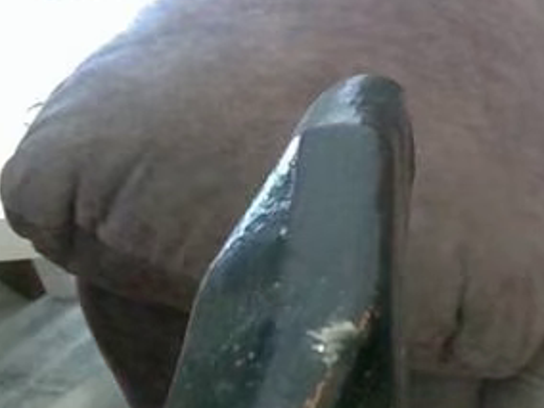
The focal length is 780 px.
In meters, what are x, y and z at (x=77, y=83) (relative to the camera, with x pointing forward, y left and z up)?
(0.383, 0.091, 0.059)

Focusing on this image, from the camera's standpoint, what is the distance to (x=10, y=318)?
3.903 feet

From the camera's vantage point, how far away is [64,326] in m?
1.150

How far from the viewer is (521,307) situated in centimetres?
33.1

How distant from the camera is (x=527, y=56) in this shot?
0.429 m

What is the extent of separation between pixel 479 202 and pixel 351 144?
266mm

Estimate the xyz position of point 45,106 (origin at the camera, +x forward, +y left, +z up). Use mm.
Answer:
(390, 107, 48)

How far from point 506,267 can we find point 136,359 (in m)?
0.226

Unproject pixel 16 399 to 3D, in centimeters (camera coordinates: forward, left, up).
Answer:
(105.4, 30.9, -23.6)

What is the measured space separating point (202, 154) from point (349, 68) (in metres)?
0.079

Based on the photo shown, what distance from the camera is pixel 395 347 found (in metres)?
0.065

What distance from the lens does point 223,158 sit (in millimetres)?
330

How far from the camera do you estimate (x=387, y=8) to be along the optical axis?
40.2 cm

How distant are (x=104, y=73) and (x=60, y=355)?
790 mm

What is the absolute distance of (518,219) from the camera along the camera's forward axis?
0.337m

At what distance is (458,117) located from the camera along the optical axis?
35.0cm
